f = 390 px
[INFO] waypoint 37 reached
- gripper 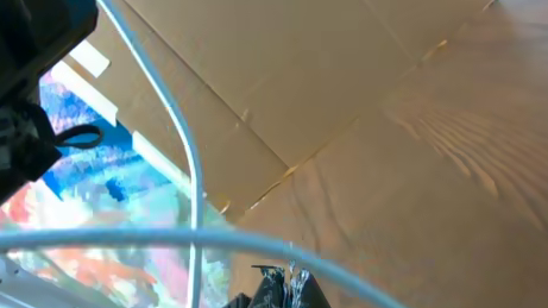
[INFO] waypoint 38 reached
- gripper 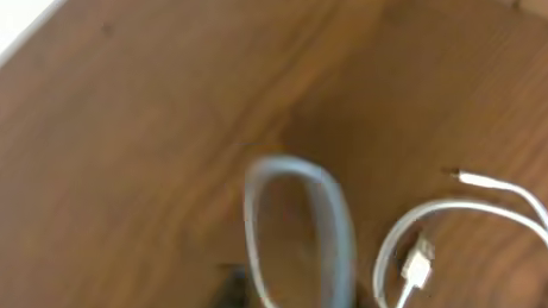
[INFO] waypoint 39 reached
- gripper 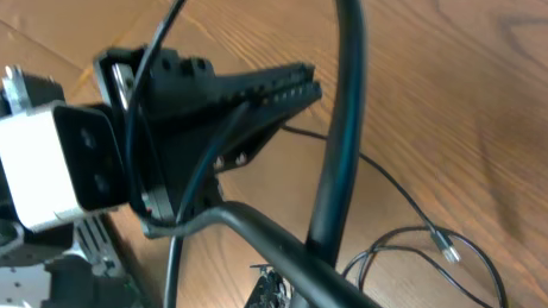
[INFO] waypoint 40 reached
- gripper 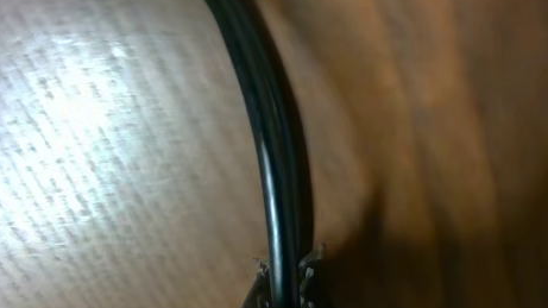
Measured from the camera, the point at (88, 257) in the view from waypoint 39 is 68.0 centimetres away.
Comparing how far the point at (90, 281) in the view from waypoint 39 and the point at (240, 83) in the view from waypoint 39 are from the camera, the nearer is the point at (240, 83) in the view from waypoint 39.
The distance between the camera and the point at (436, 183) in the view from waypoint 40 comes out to 9.1 centimetres.
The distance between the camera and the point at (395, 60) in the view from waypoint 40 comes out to 8.6 centimetres.
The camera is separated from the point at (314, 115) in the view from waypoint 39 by 58.6 centimetres.
